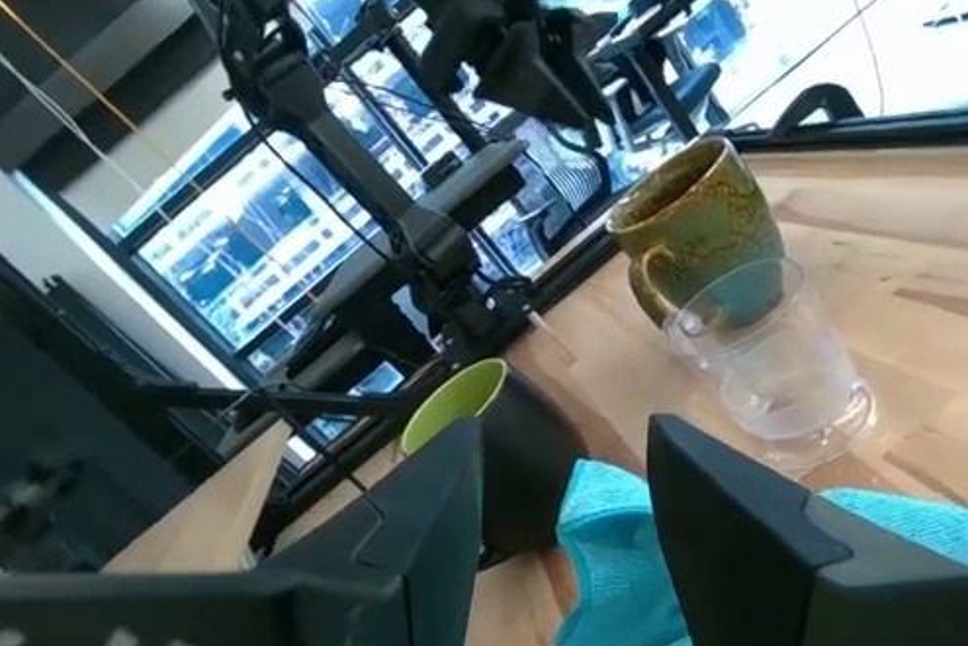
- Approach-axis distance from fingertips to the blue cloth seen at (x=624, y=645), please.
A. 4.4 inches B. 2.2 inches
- A. 4.4 inches
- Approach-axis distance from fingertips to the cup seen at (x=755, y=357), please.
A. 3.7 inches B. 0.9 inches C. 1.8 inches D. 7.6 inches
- D. 7.6 inches
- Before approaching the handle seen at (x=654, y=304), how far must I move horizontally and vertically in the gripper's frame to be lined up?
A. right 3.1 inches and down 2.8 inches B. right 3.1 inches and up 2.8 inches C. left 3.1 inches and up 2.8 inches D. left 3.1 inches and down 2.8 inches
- A. right 3.1 inches and down 2.8 inches
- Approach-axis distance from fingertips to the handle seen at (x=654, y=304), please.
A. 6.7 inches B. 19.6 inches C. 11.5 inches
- C. 11.5 inches
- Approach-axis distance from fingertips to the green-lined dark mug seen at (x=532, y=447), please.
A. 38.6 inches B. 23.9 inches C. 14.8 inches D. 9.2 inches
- D. 9.2 inches
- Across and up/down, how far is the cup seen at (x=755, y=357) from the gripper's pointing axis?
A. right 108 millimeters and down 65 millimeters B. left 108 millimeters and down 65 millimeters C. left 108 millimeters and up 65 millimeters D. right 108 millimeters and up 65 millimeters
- A. right 108 millimeters and down 65 millimeters
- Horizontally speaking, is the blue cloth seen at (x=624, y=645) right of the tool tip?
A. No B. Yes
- B. Yes
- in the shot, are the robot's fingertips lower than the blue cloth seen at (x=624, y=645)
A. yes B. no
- B. no
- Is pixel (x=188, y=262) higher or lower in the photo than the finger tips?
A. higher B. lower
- A. higher
